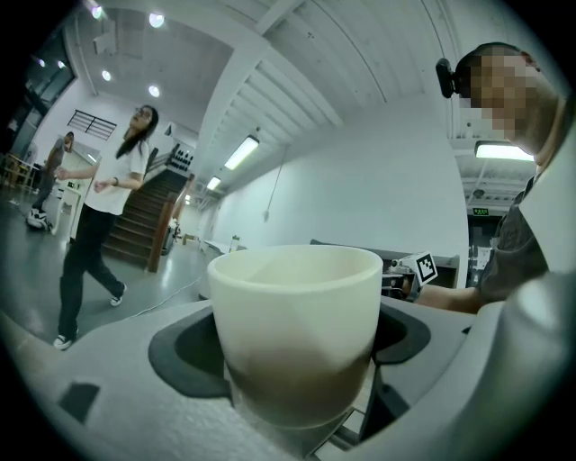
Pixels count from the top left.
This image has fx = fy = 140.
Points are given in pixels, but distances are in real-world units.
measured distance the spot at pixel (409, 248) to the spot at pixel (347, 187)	68.0 cm
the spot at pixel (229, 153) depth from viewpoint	266.9 cm
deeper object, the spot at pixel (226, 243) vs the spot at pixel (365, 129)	the spot at pixel (226, 243)
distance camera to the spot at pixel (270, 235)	171.1 cm
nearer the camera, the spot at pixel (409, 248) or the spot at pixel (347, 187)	the spot at pixel (409, 248)
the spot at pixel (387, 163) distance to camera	87.2 cm
